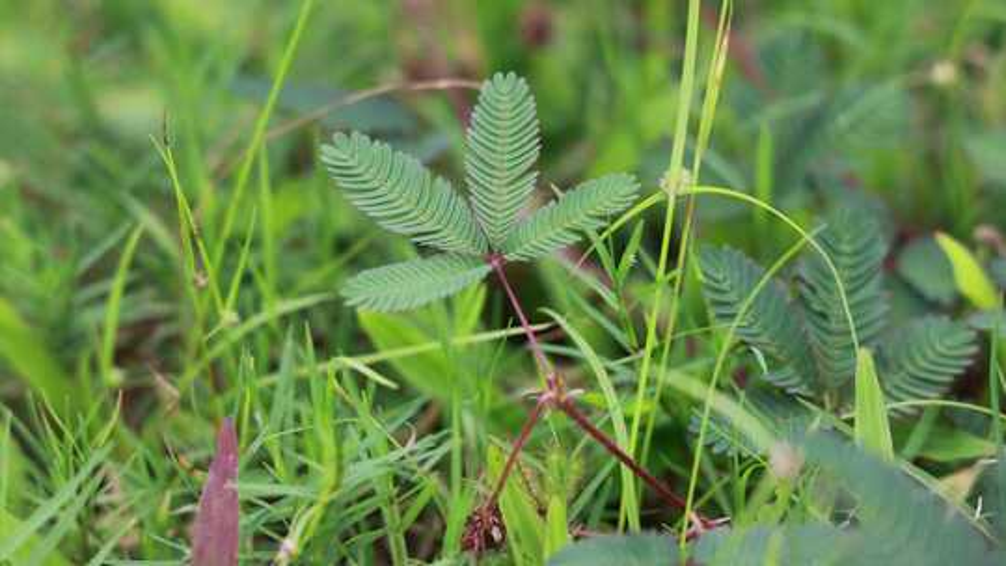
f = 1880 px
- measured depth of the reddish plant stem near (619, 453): 18.6 inches
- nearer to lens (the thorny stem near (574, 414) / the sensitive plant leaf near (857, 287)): The thorny stem
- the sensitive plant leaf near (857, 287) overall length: 2.0 inches
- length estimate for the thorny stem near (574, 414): 3.3 inches
